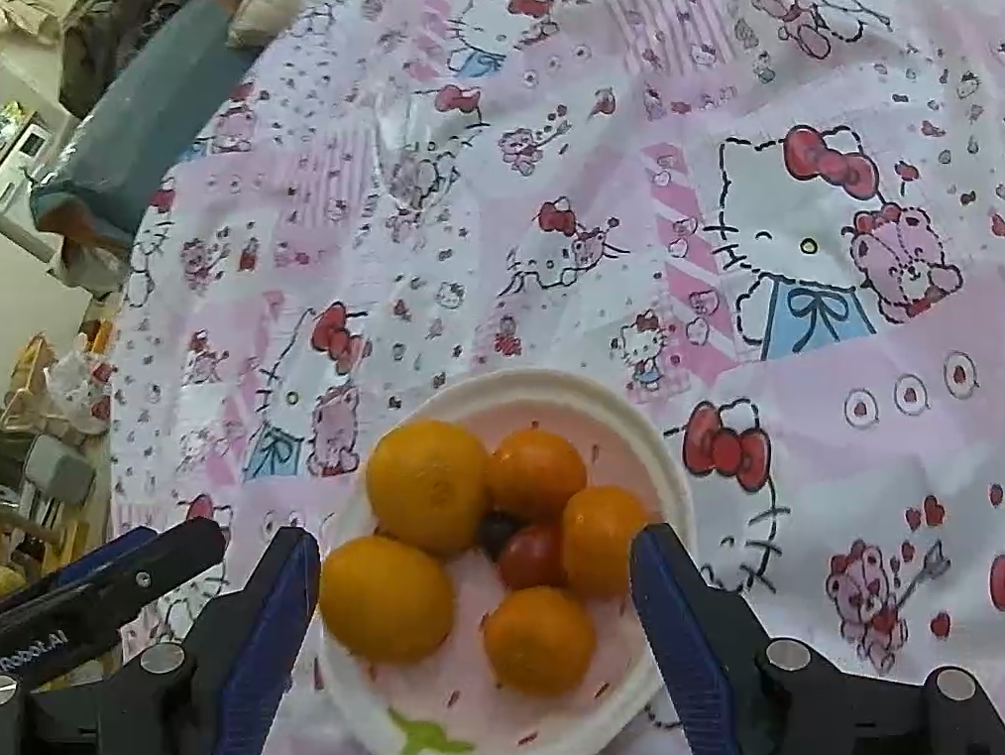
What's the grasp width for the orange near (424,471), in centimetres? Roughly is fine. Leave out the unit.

6

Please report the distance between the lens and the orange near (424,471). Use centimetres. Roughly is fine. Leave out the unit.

27

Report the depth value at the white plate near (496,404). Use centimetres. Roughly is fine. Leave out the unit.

31

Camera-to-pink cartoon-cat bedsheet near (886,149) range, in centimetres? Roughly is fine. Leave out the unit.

24

